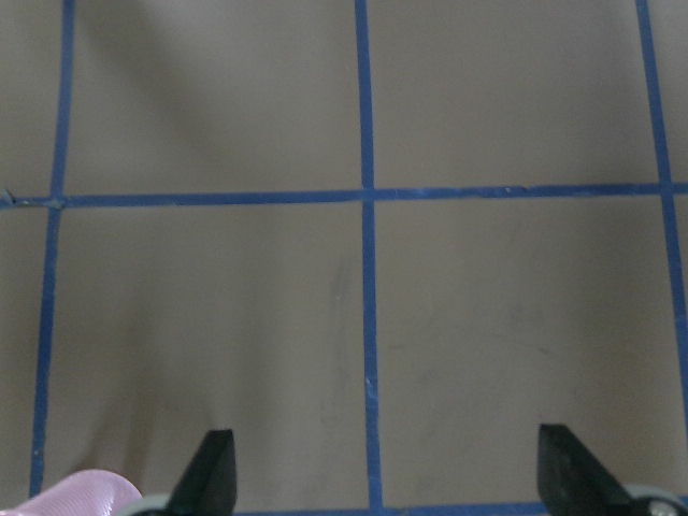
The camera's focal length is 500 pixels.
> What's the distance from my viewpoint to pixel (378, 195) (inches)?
roughly 15 in
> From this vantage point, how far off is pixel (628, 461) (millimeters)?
roughly 363 mm
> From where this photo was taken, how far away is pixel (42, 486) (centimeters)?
roughly 36 cm
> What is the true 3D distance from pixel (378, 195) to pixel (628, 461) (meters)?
roughly 0.27 m
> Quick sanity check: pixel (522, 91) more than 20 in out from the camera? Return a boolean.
false
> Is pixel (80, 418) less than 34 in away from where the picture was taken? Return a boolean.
true
